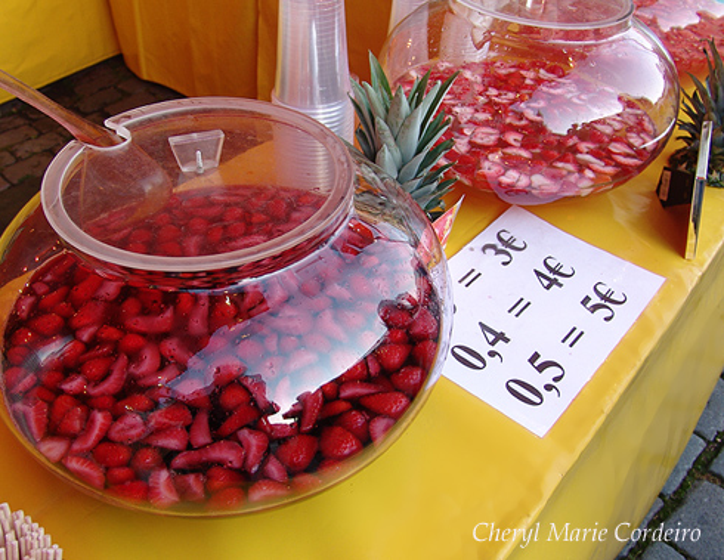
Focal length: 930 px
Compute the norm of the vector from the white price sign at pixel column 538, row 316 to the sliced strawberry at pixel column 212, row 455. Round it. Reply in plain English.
About 49 centimetres, straight-line.
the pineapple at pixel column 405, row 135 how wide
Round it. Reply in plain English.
About 11 centimetres.
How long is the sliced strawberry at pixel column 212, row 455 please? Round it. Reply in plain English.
Looks like 6 centimetres.
